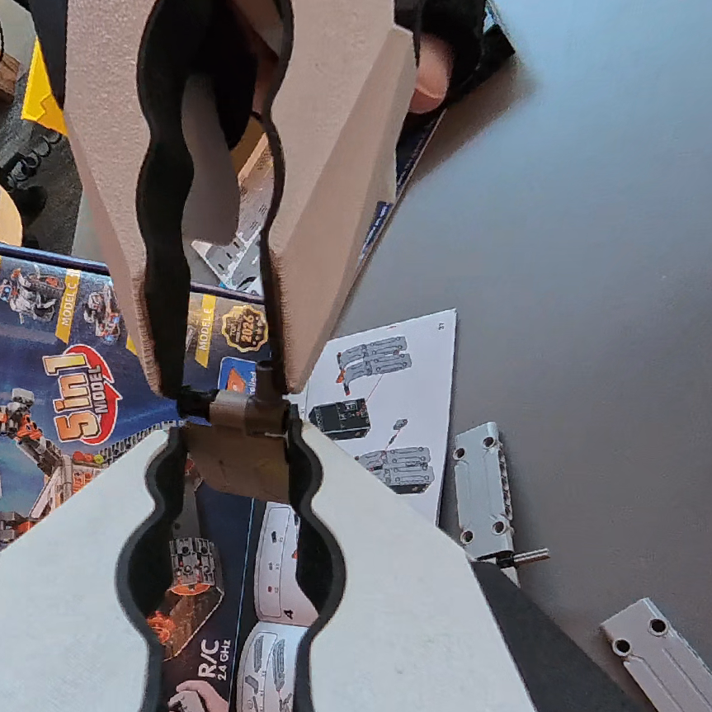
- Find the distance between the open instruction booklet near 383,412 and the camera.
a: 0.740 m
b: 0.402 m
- b
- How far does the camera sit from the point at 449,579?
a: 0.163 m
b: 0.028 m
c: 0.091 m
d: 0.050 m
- c
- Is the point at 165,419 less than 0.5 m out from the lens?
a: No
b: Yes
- b
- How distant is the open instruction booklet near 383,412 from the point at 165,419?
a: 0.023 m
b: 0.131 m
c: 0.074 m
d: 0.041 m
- b
